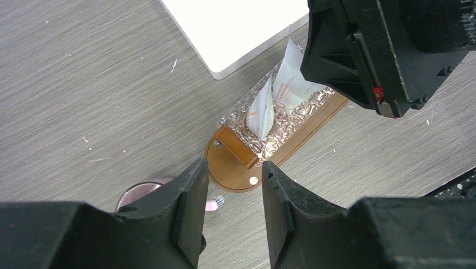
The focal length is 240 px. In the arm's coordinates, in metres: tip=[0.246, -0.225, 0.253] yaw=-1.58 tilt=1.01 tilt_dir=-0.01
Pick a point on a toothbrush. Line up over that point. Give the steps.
Toothbrush: at (217, 201)
Spot straight below the gripper: (235, 167)
Gap right in the picture ≈ -0.028 m
Gap up in the picture ≈ -0.053 m
Picture right, in the arm's axes = (cos(yaw), sin(yaw)) = (cos(-1.58), sin(-1.58)) = (-0.009, -1.000)
Picture up, in the arm's axes = (-sin(yaw), cos(yaw)) = (1.000, -0.009)
Move = gap right × picture right + gap up × picture up = -0.028 × (-0.009, -1.000) + (-0.053) × (1.000, -0.009) = (-0.053, 0.028) m
Goal = tip + move = (0.246, -0.225) + (-0.053, 0.028) = (0.193, -0.197) m
Length of the move = √((-0.053)² + 0.028²) = 0.060 m
Already lined up (within 0.02 m)? 0.060 ≥ 0.02, so no
